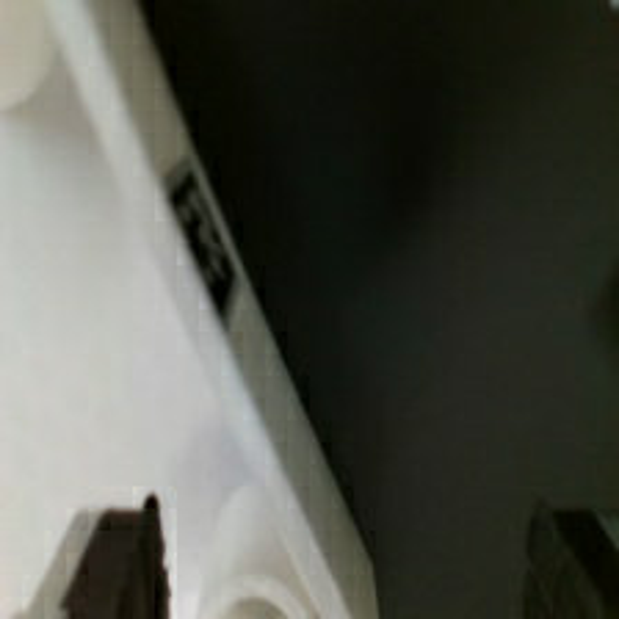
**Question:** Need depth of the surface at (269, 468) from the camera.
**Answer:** Around 10.1 cm

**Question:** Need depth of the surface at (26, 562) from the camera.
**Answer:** Around 13.8 cm

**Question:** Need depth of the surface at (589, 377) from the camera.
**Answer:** Around 13.5 cm

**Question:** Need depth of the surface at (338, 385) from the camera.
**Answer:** Around 13.3 cm

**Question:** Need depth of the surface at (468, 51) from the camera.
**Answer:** Around 11.6 cm

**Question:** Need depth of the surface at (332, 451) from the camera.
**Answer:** Around 13.7 cm

